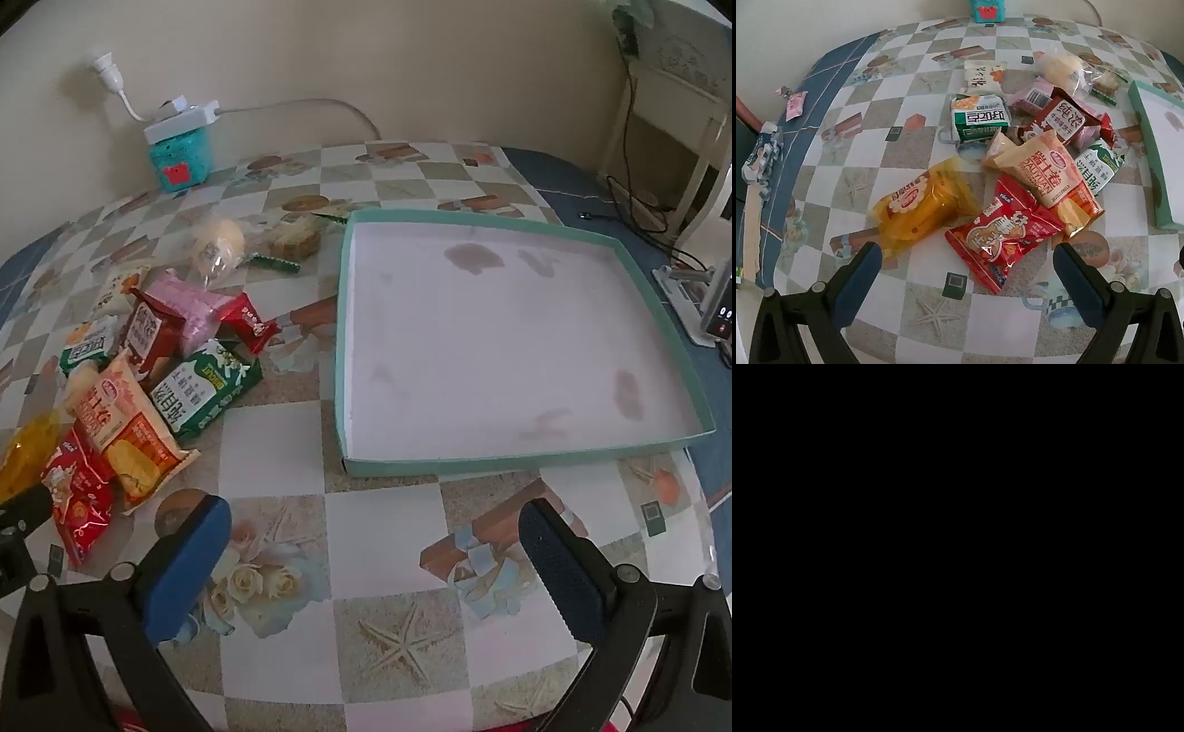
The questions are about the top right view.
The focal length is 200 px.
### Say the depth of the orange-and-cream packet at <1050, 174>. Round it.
0.15 m.

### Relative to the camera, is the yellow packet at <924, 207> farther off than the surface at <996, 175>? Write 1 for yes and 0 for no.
0

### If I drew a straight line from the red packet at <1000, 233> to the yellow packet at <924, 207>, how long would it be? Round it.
0.06 m.

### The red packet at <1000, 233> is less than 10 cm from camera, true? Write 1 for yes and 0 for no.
0

